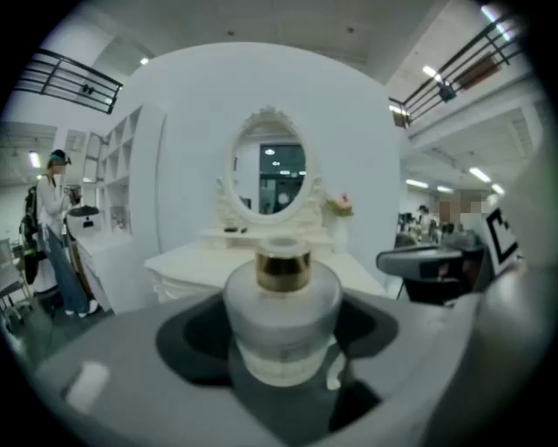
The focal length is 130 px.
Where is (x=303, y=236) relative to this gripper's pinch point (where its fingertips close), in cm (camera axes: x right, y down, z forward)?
(11.8, 1.3, 56.7)

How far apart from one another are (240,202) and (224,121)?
0.60 metres

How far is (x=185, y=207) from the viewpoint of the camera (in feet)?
2.79

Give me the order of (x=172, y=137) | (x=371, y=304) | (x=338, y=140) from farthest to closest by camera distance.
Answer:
(x=172, y=137)
(x=338, y=140)
(x=371, y=304)

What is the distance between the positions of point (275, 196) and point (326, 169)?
0.34 meters

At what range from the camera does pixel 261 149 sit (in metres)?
0.73

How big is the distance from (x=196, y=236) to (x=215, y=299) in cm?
96.5

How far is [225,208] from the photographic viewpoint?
2.508 ft

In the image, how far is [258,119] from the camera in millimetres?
662

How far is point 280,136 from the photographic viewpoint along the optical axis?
0.71 meters

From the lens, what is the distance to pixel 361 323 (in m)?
0.07

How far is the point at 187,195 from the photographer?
0.83 metres

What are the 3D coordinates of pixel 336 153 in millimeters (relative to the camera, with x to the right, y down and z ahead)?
(343, -421, 698)

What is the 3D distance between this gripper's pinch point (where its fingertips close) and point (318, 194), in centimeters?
65.2

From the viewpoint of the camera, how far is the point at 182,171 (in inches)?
32.12

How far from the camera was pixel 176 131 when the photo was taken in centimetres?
78.0

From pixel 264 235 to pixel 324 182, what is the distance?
0.46 metres

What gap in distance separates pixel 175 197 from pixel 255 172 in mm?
666

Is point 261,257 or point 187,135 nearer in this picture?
point 261,257

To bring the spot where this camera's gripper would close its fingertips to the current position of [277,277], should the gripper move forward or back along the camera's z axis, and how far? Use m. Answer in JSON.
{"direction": "back", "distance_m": 0.036}

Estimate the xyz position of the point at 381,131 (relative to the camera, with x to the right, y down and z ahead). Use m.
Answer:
(0.686, -0.621, 0.646)

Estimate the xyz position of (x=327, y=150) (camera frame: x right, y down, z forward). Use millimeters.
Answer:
(284, -435, 701)

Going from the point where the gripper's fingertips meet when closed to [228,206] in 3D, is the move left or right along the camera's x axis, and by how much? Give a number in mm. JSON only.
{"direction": "left", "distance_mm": 315}

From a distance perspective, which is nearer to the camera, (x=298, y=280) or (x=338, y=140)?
(x=298, y=280)

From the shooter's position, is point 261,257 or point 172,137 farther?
point 172,137

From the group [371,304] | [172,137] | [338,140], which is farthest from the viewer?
[172,137]

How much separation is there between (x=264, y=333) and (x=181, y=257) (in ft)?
2.22
